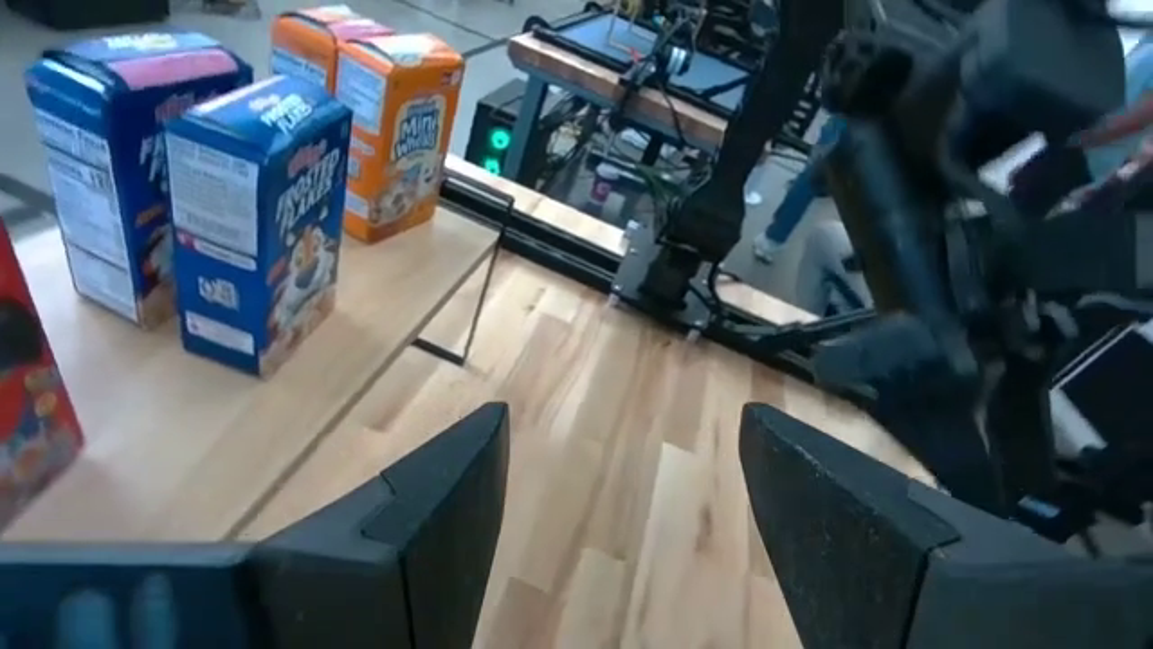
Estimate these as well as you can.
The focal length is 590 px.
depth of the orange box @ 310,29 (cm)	33.6
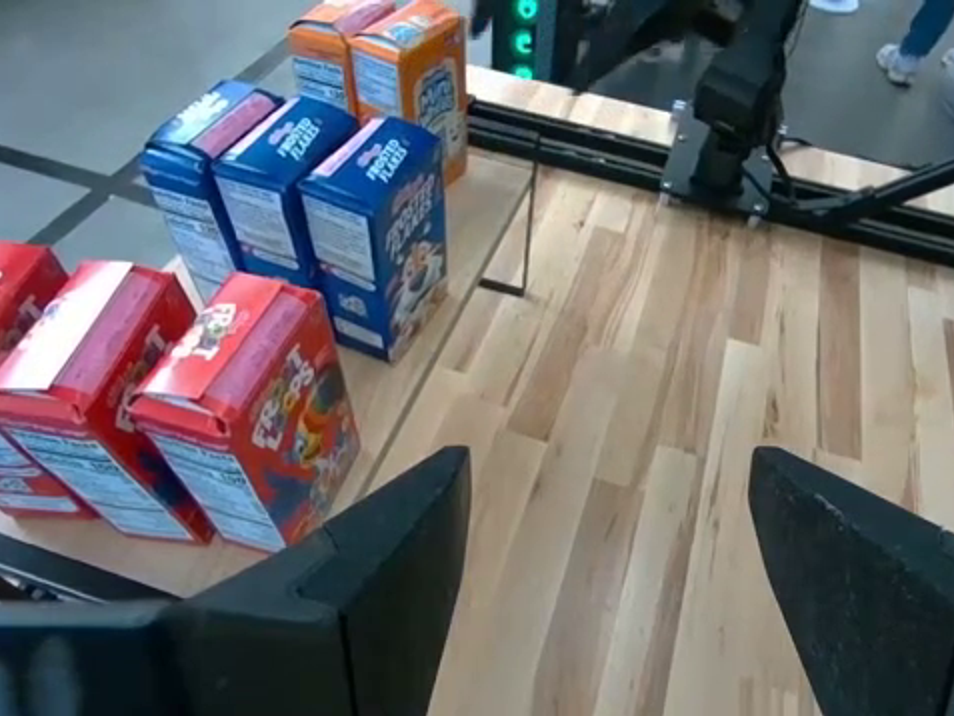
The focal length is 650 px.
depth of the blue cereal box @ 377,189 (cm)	31.3
